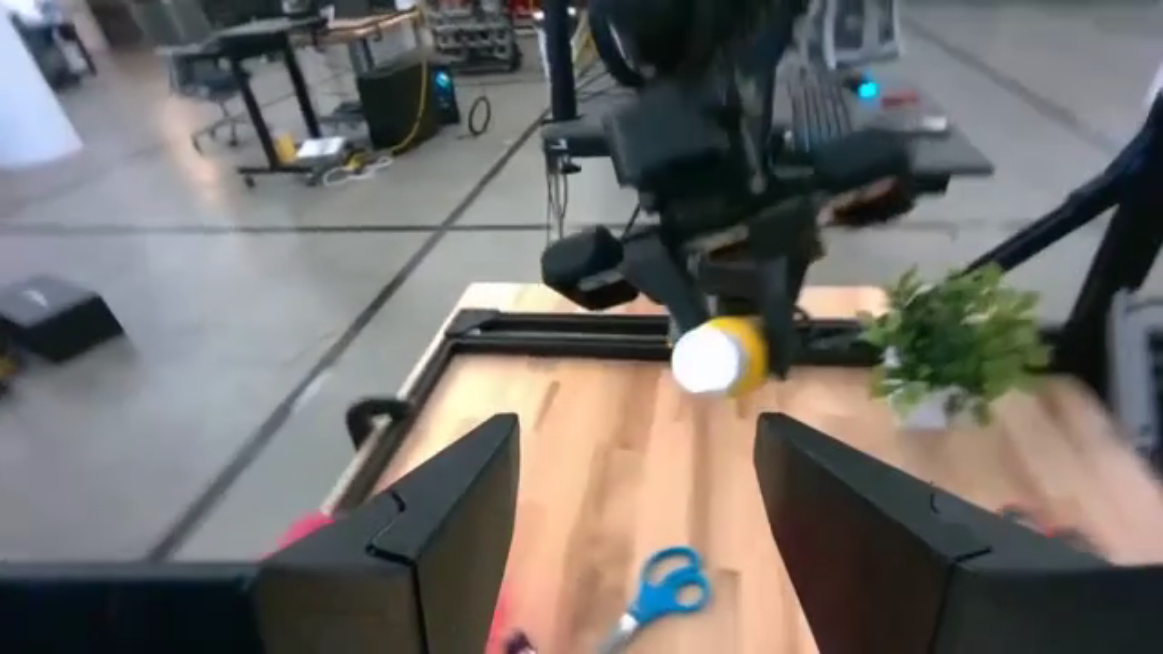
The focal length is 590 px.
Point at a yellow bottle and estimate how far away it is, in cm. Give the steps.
Position in the image: (720, 351)
Edge pixels: (719, 318), (719, 393)
Size in pixels = 393 - 318 = 75 px
Actual size ≈ 3.1 cm
Distance = focal length · actual size / size in pixels = 590 · 3.1 / 75 = 24.4 cm
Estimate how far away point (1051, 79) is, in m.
4.32
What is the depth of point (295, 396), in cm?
217.8
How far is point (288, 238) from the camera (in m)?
3.42
